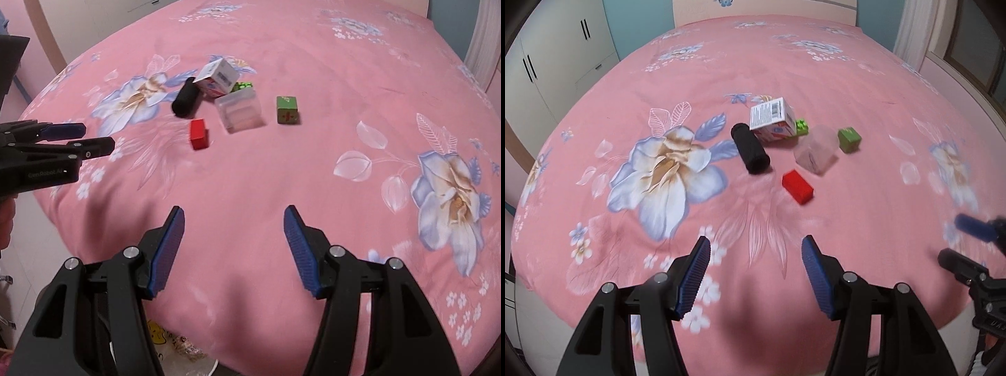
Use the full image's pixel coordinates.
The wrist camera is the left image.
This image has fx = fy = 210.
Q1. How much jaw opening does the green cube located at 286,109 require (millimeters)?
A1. Around 31 millimeters across.

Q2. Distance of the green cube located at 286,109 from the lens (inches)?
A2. The green cube located at 286,109 sits about 11.4 inches away.

